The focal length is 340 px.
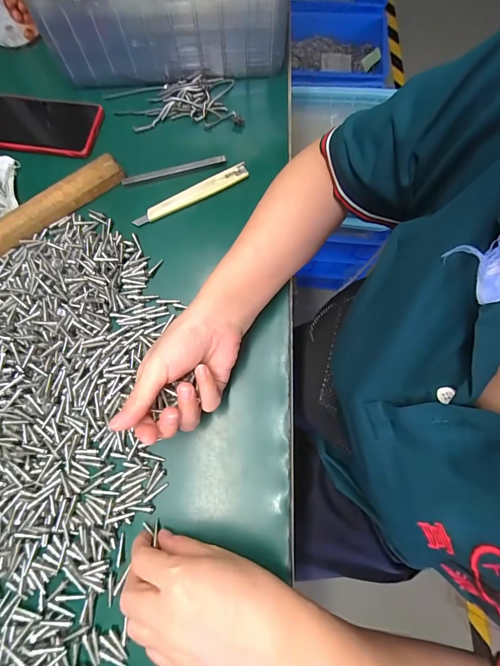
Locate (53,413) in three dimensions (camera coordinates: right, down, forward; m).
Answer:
(-0.187, 0.076, 0.313)

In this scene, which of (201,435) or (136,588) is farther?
(201,435)

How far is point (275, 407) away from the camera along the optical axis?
325 mm

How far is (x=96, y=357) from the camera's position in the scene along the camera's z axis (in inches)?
13.11

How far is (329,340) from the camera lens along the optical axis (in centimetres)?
42.9

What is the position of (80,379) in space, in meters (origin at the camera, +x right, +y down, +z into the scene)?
(-0.167, 0.045, 0.325)

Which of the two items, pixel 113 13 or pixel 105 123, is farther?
pixel 105 123

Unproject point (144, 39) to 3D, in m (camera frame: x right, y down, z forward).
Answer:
(-0.119, -0.325, 0.360)

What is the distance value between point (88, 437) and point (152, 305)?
141 mm

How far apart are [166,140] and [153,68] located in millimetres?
78

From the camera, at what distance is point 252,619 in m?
0.23

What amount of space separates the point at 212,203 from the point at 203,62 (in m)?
0.18

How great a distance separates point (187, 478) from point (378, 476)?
6.31 inches

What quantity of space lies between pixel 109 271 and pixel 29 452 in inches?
7.46

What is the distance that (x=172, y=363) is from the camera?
0.26 m

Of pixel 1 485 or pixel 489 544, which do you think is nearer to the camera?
pixel 489 544

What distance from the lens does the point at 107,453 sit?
0.31 metres

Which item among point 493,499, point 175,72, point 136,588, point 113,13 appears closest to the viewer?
point 493,499

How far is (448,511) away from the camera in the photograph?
218 mm

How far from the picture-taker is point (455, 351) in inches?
8.26

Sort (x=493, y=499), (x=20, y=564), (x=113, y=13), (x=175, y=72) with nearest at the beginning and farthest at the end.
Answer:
(x=493, y=499) → (x=20, y=564) → (x=113, y=13) → (x=175, y=72)

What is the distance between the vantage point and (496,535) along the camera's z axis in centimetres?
20.0

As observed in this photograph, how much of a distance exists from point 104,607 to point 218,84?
0.56m
